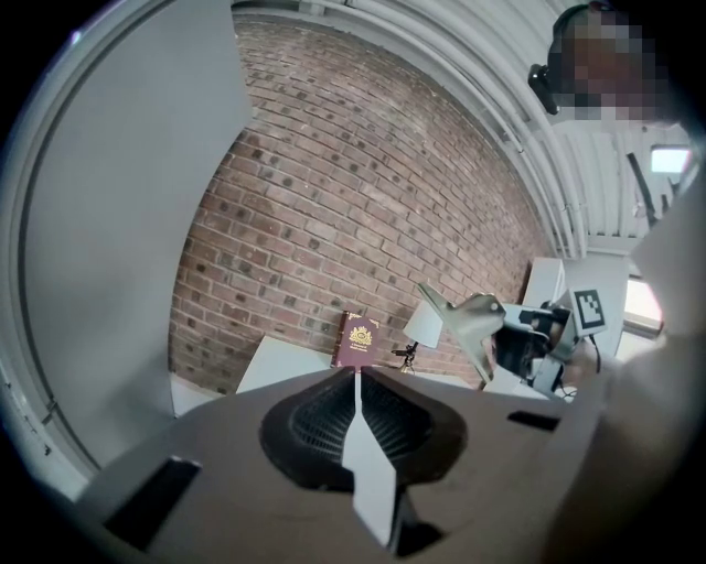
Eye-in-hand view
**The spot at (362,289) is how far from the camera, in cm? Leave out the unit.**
68.2

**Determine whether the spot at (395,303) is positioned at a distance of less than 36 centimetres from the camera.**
No.

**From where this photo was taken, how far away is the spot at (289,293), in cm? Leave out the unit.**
60.1

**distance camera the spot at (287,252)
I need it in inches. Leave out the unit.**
22.7

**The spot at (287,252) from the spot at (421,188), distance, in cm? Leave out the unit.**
66.2

